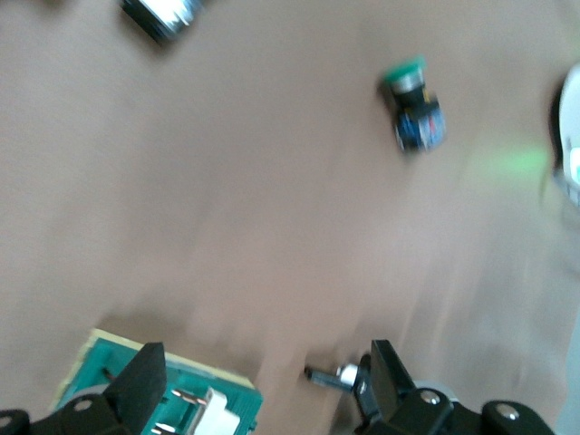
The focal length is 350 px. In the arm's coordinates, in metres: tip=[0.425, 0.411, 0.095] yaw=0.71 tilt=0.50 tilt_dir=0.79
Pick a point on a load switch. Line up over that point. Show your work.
Load switch: at (172, 403)
Going straight down, the gripper lands at: (209, 294)
Error right in the picture ≈ -0.034 m
Error up in the picture ≈ -0.051 m
Picture right, in the arm's axes = (cos(yaw), sin(yaw)) = (cos(0.71), sin(0.71)) = (0.758, 0.652)
Picture up, in the arm's axes = (-sin(yaw), cos(yaw)) = (-0.652, 0.758)
Move = error right * picture right + error up * picture up = -0.034 * (0.758, 0.652) + (-0.051) * (-0.652, 0.758) = (0.007, -0.061) m
Goal = tip + move = (0.425, 0.411) + (0.007, -0.061) = (0.432, 0.350) m
Distance to move = sqrt(0.007^2 + (-0.061)^2) = 0.061 m
Lined up to begin with (within 0.02 m)? 0.061 >= 0.02, so no
